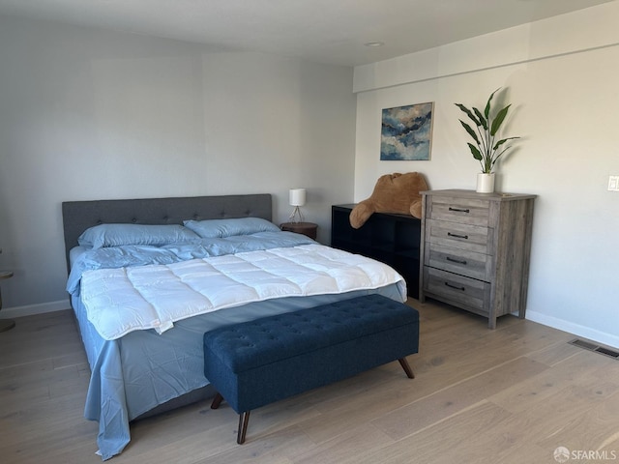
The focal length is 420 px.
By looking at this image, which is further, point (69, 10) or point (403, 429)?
point (69, 10)

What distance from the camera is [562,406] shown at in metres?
2.24

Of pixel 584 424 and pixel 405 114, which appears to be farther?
pixel 405 114

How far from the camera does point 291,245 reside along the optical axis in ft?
11.4

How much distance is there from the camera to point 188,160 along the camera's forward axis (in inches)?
156

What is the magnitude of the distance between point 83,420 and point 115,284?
2.27 ft

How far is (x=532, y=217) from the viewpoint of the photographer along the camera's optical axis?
131 inches

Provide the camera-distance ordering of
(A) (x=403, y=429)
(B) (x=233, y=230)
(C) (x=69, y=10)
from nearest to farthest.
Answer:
(A) (x=403, y=429) → (C) (x=69, y=10) → (B) (x=233, y=230)

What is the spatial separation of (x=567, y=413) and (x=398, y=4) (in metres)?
2.61

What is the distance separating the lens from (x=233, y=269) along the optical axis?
9.06 feet

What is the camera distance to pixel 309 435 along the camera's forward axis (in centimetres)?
200

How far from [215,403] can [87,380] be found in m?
0.83

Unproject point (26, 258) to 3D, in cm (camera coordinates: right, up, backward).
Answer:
(-226, -21, -339)

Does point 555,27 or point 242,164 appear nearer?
point 555,27

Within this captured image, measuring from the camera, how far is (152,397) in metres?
2.03

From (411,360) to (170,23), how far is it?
303 cm

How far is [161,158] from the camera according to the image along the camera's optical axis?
382 cm

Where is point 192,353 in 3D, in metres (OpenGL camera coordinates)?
(-0.58, -0.60, -2.11)

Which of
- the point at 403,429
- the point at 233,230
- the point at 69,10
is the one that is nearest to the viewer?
the point at 403,429

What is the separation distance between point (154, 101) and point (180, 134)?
0.35 m

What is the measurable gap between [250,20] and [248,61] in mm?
972

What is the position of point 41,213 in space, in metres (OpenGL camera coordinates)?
(-2.15, 0.15, -3.39)

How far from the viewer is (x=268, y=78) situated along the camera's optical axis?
4.29m
